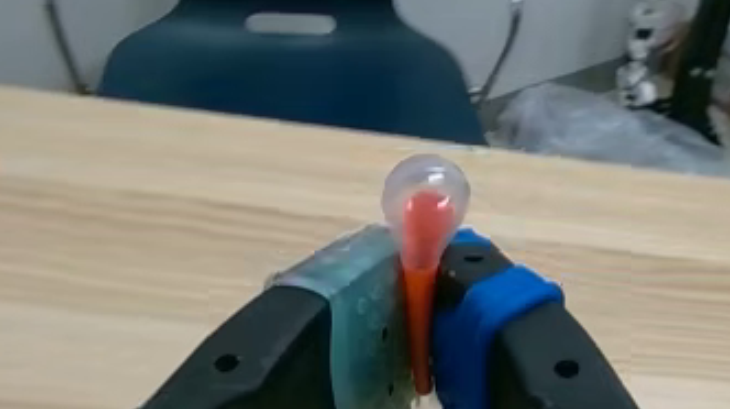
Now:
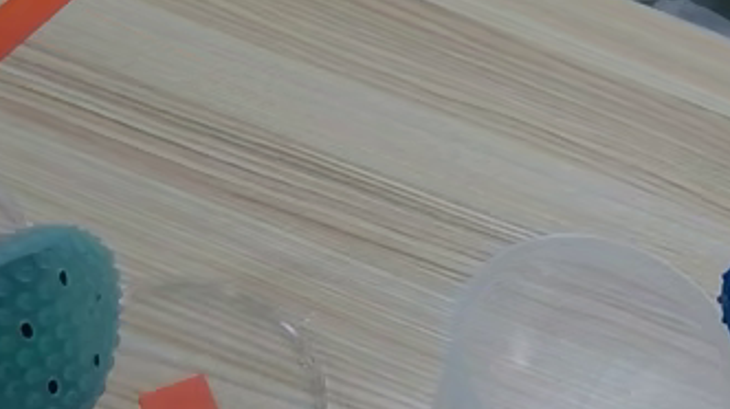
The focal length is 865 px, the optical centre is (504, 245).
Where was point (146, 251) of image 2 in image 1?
out of view
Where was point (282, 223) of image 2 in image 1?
out of view
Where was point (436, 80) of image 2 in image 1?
hidden
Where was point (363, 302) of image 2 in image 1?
out of view
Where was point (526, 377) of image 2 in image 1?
out of view
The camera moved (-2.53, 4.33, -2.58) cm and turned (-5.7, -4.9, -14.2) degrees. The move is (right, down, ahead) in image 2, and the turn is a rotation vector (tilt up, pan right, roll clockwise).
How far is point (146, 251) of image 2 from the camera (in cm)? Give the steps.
Same point in image 1: out of view, so can't triangulate
Depth ~ 30.1 cm
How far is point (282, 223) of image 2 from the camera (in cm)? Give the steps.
Same point in image 1: out of view, so can't triangulate
Depth ~ 32.5 cm
